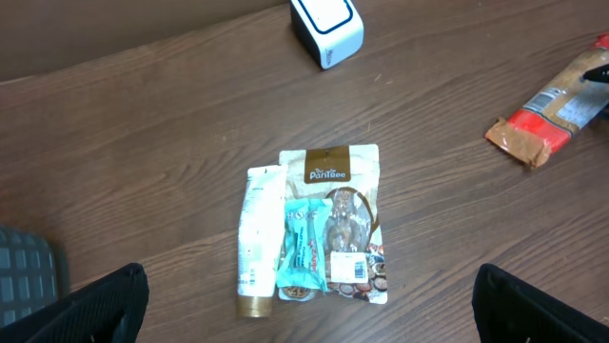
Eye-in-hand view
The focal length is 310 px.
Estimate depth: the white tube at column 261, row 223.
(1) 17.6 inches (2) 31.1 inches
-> 1
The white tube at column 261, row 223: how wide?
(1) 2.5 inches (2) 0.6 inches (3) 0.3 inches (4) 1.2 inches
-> 1
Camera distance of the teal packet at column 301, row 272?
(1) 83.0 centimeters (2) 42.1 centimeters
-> 2
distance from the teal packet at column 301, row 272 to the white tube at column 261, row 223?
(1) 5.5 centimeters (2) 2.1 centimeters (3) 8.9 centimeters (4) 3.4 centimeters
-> 3
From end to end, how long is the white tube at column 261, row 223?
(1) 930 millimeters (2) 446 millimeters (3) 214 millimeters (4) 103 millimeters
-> 3
